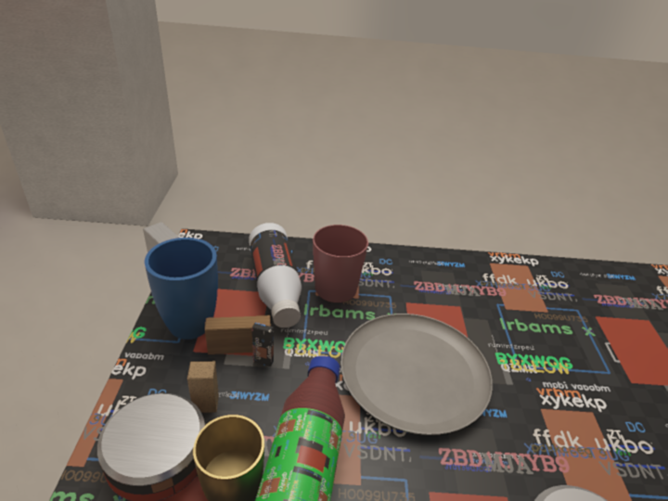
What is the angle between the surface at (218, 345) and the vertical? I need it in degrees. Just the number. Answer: 0
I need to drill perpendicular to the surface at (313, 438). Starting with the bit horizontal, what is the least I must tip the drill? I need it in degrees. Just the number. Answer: 77
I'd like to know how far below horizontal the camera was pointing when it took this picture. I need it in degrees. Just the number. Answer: 37
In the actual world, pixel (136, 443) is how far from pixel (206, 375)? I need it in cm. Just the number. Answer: 7.6
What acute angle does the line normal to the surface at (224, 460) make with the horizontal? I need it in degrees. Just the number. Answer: 90
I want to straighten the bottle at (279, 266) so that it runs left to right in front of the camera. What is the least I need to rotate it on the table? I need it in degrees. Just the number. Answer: 76
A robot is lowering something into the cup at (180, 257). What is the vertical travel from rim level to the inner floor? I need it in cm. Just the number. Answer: 8.9
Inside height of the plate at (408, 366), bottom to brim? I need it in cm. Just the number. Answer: 0.9
